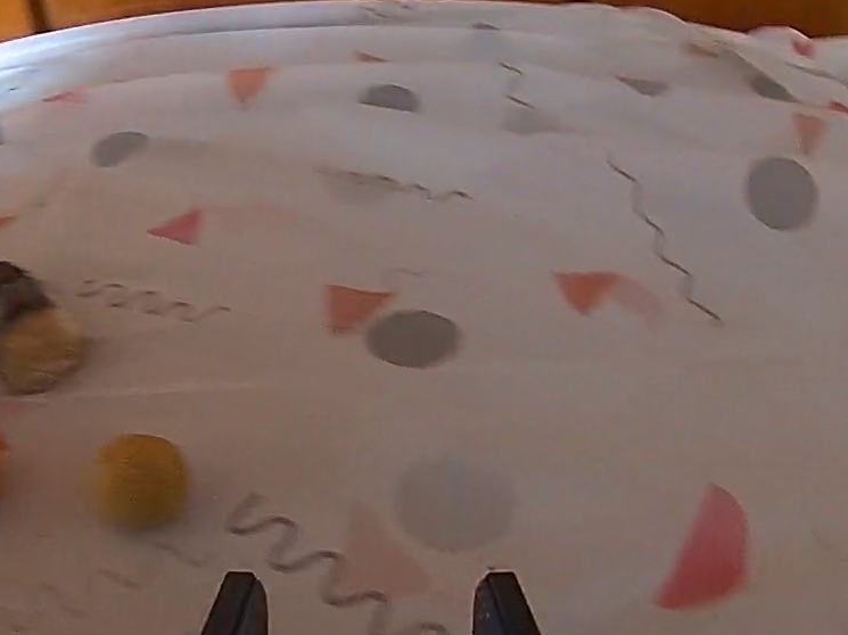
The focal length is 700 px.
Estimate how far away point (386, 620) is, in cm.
15.8
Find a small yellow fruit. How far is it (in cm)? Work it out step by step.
Location: (140, 471)
Opposite edges: (141, 434), (141, 529)
Size in pixels = 529 − 434 = 95 px
True size ≈ 2.4 cm
Distance from the camera = focal length × true size ÷ size in pixels = 700 × 2.4 ÷ 95 = 17.7 cm
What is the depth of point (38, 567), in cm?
16.9
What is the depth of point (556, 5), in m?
0.412
